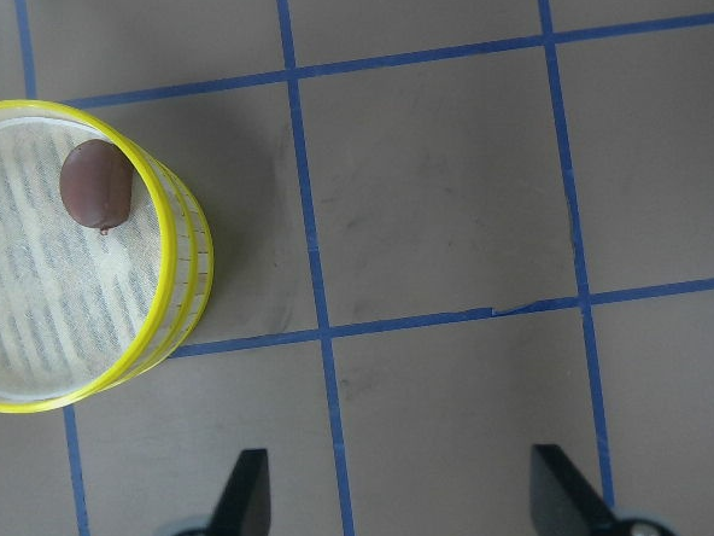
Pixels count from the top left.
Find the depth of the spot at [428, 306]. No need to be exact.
51 cm
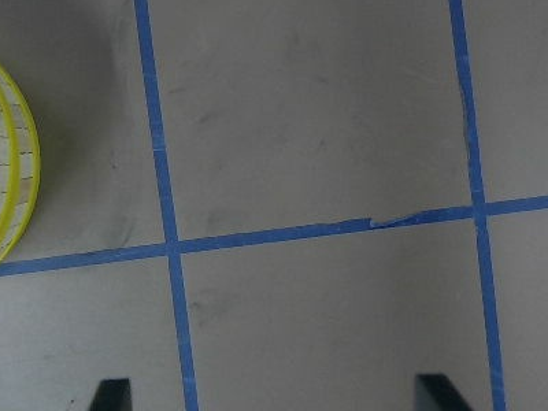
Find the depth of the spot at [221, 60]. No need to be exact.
47 cm
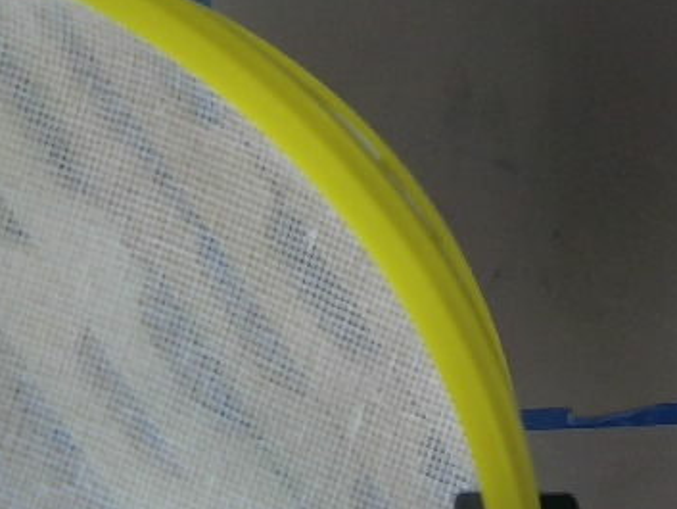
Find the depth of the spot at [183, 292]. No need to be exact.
18 cm
